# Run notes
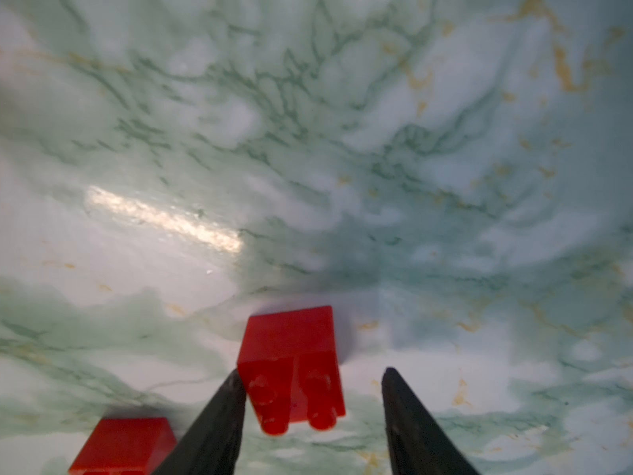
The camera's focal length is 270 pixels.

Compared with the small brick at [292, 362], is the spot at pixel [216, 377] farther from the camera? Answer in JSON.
{"value": true}
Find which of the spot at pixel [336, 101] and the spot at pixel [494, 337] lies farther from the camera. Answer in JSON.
{"value": "spot at pixel [494, 337]"}
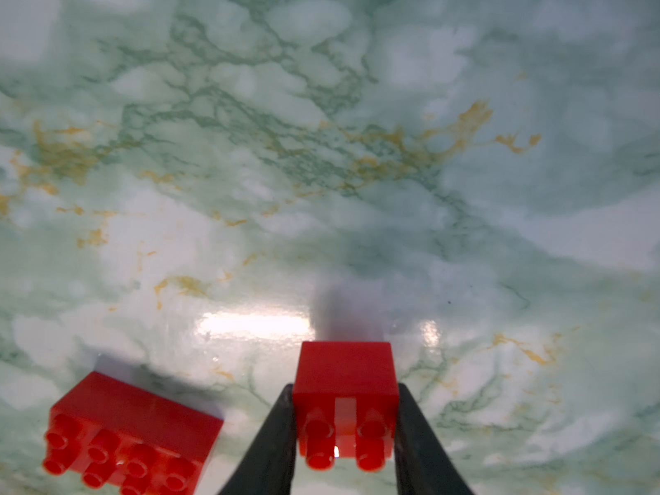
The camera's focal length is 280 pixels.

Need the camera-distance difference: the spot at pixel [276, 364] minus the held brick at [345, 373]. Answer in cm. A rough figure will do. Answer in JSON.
{"value_cm": 3}
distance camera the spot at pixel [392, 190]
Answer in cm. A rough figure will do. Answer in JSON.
{"value_cm": 9}
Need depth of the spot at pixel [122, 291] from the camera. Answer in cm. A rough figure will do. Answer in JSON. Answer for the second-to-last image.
{"value_cm": 9}
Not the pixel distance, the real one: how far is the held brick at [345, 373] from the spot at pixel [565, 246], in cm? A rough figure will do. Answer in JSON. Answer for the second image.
{"value_cm": 9}
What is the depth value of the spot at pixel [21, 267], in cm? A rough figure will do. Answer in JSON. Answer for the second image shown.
{"value_cm": 12}
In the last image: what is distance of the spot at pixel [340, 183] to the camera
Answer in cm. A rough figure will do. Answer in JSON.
{"value_cm": 10}
